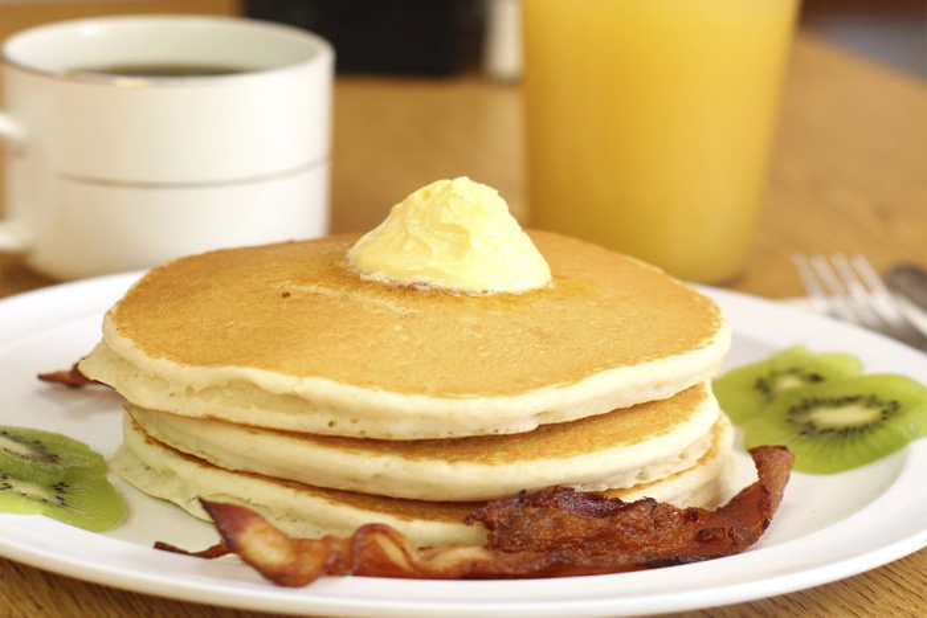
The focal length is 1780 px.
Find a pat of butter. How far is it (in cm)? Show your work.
Pixel: (452, 244)
Endpoints: (364, 236), (539, 252)
Apparent size = √((539 - 364)² + (252 - 236)²) = 176 px
Physical size ≈ 3.5 cm
Distance from the camera = focal length × physical size / apparent size = 1780 × 3.5 / 176 = 35.4 cm
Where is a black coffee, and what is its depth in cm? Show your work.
Pixel: (160, 70)
Endpoints: (70, 70), (246, 70)
Apparent size = 246 - 70 = 176 px
Physical size ≈ 4.9 cm
Distance from the camera = focal length × physical size / apparent size = 1780 × 4.9 / 176 = 49.6 cm
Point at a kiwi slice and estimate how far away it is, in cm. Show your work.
Pixel: (779, 379)
Endpoints: (715, 396), (854, 356)
Apparent size = √((854 - 715)² + (396 - 356)²) = 145 px
Physical size ≈ 3.3 cm
Distance from the camera = focal length × physical size / apparent size = 1780 × 3.3 / 145 = 40.5 cm
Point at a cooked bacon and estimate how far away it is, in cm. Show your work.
Pixel: (517, 536)
Endpoints: (162, 547), (771, 515)
Apparent size = √((771 - 162)² + (547 - 515)²) = 610 px
Physical size ≈ 10.4 cm
Distance from the camera = focal length × physical size / apparent size = 1780 × 10.4 / 610 = 30.3 cm
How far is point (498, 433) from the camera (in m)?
0.31
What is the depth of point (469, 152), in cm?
62.6
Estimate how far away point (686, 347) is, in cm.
33.7
